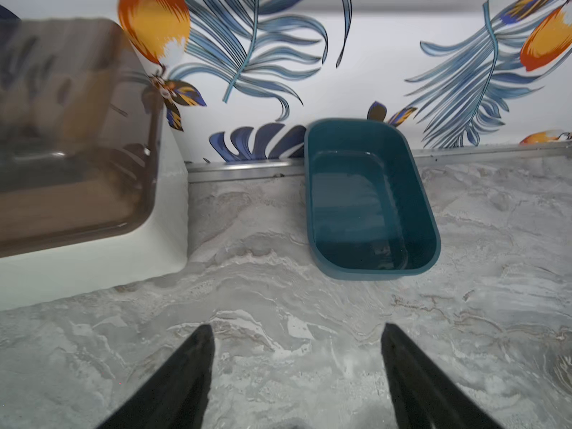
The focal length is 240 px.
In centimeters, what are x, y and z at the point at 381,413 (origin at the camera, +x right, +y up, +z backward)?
(10.2, -19.7, -25.7)

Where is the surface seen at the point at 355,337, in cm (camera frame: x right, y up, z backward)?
(8.5, -13.8, -29.2)

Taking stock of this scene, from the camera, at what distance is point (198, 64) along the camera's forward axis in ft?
0.99

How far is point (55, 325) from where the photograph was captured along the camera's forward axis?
29.9cm

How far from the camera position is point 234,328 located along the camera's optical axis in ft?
0.97

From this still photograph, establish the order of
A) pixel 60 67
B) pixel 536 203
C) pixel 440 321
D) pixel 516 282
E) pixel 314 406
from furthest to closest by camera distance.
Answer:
pixel 536 203 → pixel 516 282 → pixel 440 321 → pixel 314 406 → pixel 60 67

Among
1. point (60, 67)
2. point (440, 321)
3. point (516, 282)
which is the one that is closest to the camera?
point (60, 67)

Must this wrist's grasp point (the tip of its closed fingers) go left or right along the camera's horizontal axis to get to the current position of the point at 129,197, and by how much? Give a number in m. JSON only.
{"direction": "left", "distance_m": 0.131}

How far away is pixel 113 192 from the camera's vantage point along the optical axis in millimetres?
185

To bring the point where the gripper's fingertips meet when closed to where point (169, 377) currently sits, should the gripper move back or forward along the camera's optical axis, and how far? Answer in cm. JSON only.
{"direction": "back", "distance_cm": 2.6}

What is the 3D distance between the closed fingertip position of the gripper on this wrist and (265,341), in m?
0.22

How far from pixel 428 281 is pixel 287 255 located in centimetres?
19.7

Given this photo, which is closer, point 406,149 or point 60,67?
point 60,67

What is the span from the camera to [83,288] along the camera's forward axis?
0.961 ft

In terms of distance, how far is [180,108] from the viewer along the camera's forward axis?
35.0 cm

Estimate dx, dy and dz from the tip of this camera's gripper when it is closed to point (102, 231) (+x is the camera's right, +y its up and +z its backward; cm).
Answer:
(-15.5, 3.4, -10.8)

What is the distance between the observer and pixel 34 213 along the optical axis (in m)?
0.18

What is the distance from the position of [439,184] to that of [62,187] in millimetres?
481

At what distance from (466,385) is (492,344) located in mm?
62

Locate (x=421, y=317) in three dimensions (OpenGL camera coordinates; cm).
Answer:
(17.3, -12.2, -30.2)

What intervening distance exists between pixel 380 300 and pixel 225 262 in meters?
0.21

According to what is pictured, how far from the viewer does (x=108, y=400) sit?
10.45 inches

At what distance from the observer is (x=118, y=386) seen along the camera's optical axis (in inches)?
10.67

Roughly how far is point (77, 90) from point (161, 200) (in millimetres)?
101

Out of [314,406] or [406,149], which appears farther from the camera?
[406,149]

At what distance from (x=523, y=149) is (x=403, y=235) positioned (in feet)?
1.16
